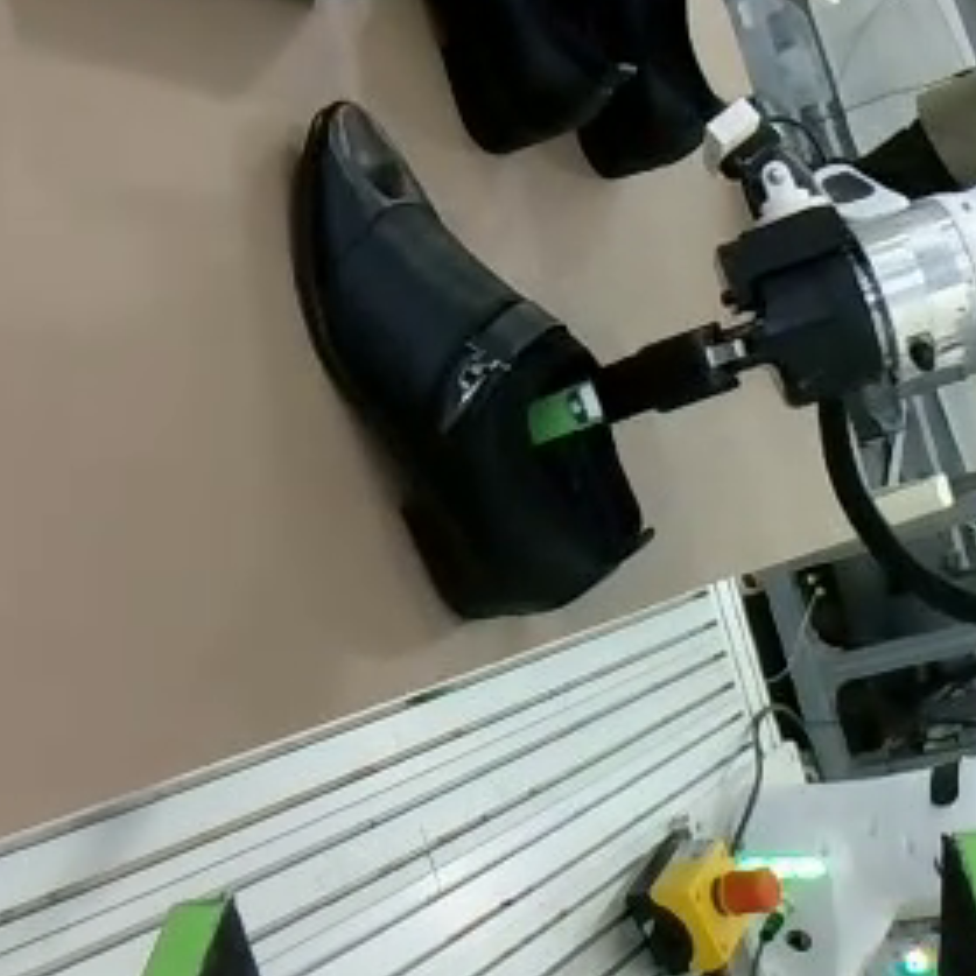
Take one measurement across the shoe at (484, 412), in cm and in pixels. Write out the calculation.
Real size ≈ 26.9 cm
Edge pixels: (329, 107), (578, 596)
Size in pixels = √((578 − 329)² + (596 − 107)²) = 549 px
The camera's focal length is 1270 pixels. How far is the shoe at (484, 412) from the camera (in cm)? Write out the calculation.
Depth = focal length × real size / size in pixels = 1270 × 26.9 / 549 = 62.2 cm
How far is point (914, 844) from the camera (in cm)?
98.4
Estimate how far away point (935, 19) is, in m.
4.331
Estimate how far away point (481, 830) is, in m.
0.824
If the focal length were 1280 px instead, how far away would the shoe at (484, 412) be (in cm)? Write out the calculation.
Depth = focal length × real size / size in pixels = 1280 × 26.9 / 549 = 62.7 cm
